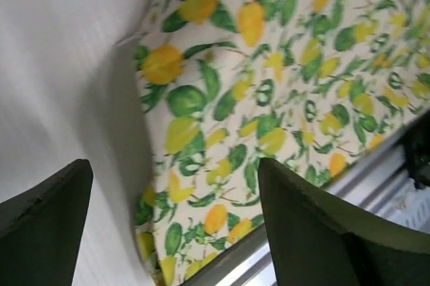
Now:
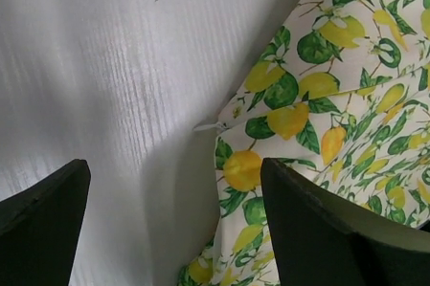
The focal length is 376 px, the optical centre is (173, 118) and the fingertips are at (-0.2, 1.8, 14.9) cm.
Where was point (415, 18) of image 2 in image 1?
out of view
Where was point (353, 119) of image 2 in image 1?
out of view
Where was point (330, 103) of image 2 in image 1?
out of view
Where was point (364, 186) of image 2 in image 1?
[322, 93]
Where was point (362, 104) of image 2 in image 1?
out of view
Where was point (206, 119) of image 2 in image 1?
[128, 34]
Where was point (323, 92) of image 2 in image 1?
out of view
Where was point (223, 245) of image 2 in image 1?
[152, 143]
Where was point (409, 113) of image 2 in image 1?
out of view
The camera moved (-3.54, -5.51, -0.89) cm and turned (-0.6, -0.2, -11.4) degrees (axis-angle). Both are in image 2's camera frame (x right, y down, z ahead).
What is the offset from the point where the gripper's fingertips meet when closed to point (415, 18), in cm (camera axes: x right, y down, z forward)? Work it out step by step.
Match in image 1: out of view, so can't triangulate
Estimated depth ≈ 22.7 cm
Right of the camera ≈ 14.9 cm
Down from the camera ≈ -6.1 cm
From the fingertips = (right, down, depth) − fingertips = (14.9, -6.1, 22.7) − (-0.2, 1.8, 14.9) = (15.1, -7.9, 7.8) cm
If I closed now, would that point be between the fingertips? no
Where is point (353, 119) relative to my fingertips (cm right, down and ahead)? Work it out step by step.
Match in image 1: out of view, so can't triangulate
Estimated depth ≈ 19.9 cm
Right of the camera ≈ 9.7 cm
Down from the camera ≈ 0.1 cm
From the fingertips = (right, down, depth) − fingertips = (9.7, 0.1, 19.9) − (-0.2, 1.8, 14.9) = (9.9, -1.7, 5.0) cm
If I closed now, would that point be between the fingertips? no
